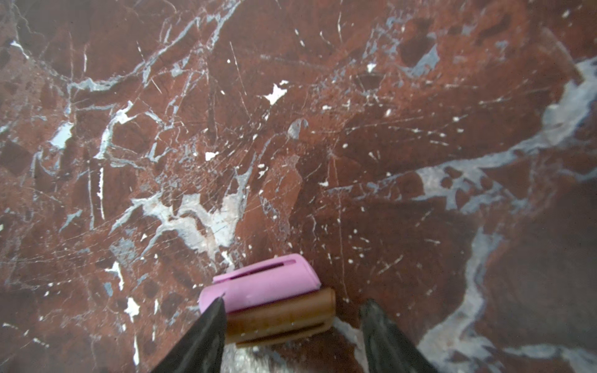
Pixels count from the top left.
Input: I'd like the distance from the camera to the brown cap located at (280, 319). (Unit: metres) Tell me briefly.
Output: The distance between the lens and the brown cap located at (280, 319) is 0.088 metres.
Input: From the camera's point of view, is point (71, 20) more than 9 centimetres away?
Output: Yep.
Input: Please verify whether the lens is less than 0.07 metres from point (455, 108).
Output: Nope.
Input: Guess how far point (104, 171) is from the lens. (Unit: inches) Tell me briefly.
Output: Point (104, 171) lies at roughly 5.4 inches from the camera.
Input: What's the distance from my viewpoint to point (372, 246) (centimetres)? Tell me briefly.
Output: Seen from the camera, point (372, 246) lies at a depth of 10.0 centimetres.
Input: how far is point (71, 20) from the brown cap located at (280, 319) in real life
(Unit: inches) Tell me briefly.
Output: From the brown cap located at (280, 319) to point (71, 20) it is 9.7 inches.
